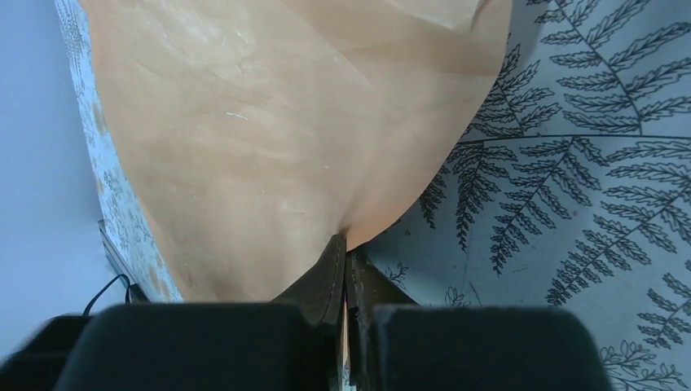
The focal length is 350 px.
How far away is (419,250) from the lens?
0.129 m

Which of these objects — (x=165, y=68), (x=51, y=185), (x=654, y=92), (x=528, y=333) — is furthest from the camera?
(x=51, y=185)

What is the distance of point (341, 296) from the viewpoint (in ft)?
0.272

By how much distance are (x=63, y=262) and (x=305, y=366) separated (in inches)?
31.26

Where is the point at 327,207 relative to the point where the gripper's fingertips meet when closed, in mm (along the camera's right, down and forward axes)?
(-8, -15, 1)

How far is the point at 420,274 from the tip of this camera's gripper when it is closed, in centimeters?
3.4

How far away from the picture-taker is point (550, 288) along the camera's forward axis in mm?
99

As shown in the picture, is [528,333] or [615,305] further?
[615,305]

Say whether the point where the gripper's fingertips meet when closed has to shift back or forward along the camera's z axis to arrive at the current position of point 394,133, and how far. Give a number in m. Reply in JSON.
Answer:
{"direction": "back", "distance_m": 0.029}

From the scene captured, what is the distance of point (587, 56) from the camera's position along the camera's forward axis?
0.081m

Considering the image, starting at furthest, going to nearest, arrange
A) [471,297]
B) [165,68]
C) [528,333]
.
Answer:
[165,68]
[471,297]
[528,333]

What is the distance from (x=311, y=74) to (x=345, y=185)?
4.4 cm

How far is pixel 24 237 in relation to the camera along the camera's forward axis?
583 millimetres

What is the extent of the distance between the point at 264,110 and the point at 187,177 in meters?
0.080

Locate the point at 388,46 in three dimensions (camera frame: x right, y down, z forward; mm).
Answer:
(12, -49, 112)

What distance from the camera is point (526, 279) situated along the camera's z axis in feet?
0.337

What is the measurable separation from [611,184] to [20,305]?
2.794ft

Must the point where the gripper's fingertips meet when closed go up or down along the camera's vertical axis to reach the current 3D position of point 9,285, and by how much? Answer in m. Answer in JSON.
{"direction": "down", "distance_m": 0.127}

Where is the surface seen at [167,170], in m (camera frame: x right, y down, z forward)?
(-0.110, -0.018, 0.213)

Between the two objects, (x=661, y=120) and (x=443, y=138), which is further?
(x=443, y=138)

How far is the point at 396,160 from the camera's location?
0.404 feet

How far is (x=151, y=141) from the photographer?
0.212m

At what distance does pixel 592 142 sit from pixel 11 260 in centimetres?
80.4

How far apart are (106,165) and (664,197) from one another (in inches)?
22.61

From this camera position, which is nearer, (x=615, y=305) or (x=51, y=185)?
(x=615, y=305)

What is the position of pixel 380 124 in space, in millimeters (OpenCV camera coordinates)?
(11, -26, 123)

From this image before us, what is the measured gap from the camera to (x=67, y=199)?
60.7 cm
